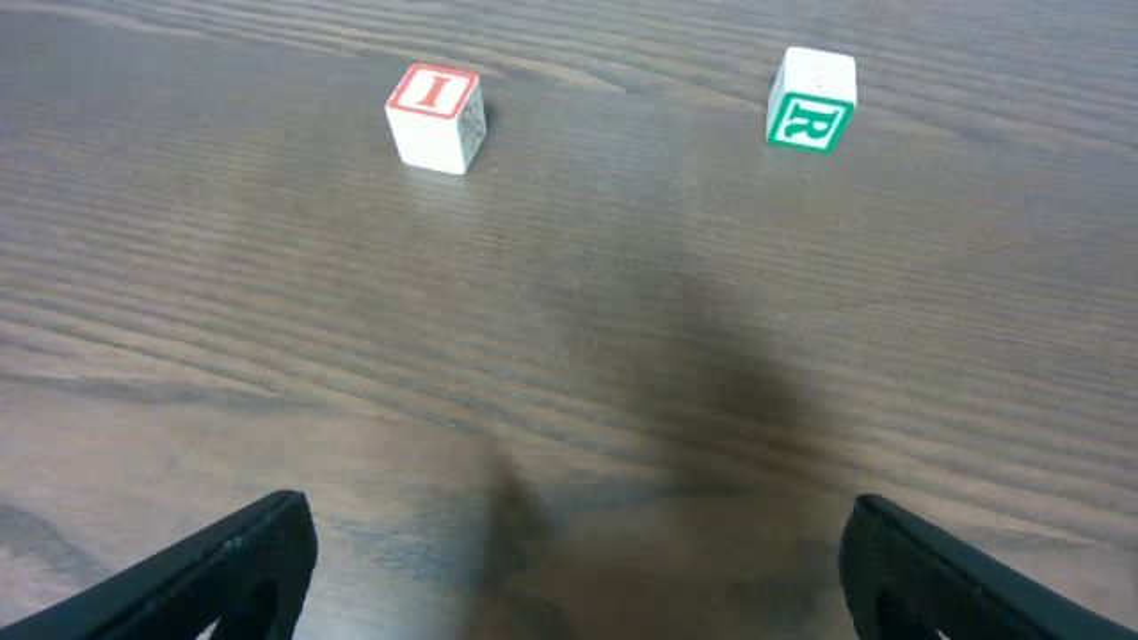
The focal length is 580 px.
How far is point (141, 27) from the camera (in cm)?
30.2
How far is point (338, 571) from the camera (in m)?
0.17
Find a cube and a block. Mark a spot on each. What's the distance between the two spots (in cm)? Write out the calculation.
Cube: pixel (811, 104), depth ~ 24.1 cm
Block: pixel (436, 114), depth ~ 22.6 cm
Difference in the image plane ~ 15.4 cm
Depth difference = 24.1 - 22.6 = 1.5 cm
Straight-line distance = sqrt(difference in the image plane**2 + depth difference**2) = sqrt(15.4**2 + 1.5**2) = 15.5 cm
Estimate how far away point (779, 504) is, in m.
0.18
